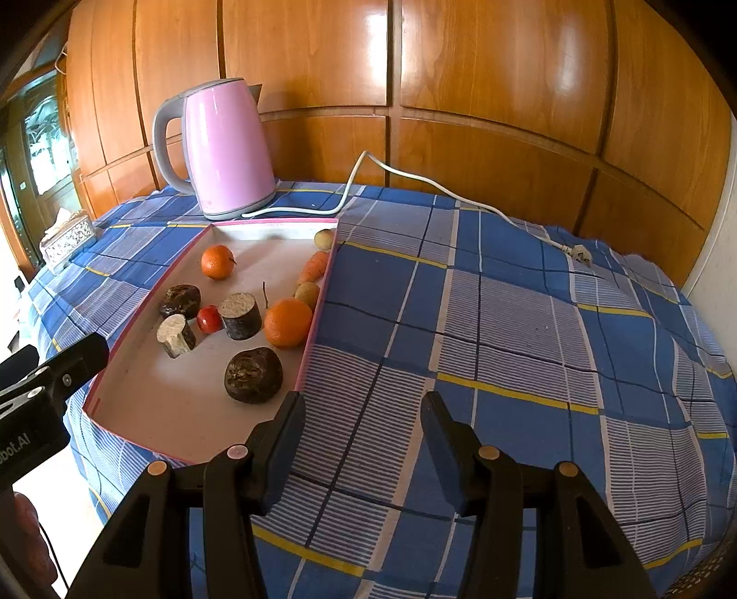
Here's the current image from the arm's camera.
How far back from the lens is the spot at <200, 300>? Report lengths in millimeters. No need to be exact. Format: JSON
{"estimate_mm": 267}
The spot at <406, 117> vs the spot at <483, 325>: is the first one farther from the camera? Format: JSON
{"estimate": true}
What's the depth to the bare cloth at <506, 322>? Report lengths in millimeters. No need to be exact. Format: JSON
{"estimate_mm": 259}
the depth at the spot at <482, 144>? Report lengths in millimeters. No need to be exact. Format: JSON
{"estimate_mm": 385}
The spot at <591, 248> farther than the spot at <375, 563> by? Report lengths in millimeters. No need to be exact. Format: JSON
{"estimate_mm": 267}
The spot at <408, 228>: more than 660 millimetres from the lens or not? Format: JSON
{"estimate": false}
